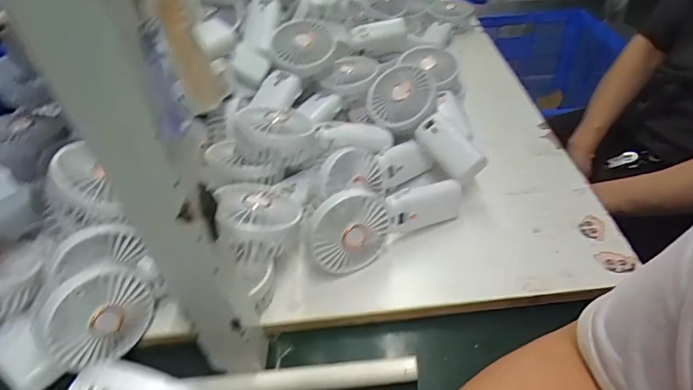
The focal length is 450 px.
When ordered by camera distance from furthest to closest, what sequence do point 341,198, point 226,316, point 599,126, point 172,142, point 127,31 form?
1. point 599,126
2. point 341,198
3. point 226,316
4. point 172,142
5. point 127,31

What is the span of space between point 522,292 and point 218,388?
0.296 meters

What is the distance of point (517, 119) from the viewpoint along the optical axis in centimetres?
65.0

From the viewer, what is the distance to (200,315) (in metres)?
0.345

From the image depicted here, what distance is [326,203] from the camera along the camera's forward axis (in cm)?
43.2

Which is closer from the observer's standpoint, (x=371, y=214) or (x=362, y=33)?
(x=371, y=214)

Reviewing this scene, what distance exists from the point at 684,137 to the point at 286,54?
655mm

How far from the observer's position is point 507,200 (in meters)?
0.533

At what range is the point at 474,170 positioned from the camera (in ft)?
1.688

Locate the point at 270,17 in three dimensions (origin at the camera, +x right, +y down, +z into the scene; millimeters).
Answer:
(-103, -244, 651)

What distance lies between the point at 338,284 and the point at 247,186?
0.138 m

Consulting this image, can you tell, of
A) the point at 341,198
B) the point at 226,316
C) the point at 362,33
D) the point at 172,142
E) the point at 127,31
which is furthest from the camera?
the point at 362,33

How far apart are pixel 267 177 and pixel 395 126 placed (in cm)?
16.9

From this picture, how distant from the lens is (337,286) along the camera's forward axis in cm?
45.8

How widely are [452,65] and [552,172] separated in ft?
0.699

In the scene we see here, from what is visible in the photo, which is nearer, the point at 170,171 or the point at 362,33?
the point at 170,171

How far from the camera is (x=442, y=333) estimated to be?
43.0cm

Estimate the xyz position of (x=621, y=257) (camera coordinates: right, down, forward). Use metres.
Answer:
(0.289, 0.065, 0.452)

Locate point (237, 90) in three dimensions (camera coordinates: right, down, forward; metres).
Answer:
(-0.139, -0.134, 0.609)

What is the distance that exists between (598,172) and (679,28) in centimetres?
31.0

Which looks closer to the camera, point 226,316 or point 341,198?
point 226,316

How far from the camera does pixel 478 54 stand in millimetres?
782

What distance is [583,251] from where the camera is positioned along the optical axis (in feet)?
1.525
